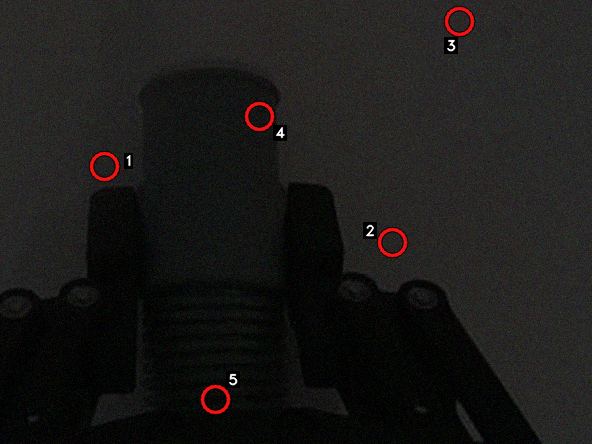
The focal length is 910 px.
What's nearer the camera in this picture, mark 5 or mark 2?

mark 5

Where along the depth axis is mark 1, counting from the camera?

around 190 millimetres

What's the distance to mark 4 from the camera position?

around 164 millimetres

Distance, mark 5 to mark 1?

around 62 millimetres

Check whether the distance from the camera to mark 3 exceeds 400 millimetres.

no

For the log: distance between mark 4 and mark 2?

around 43 millimetres

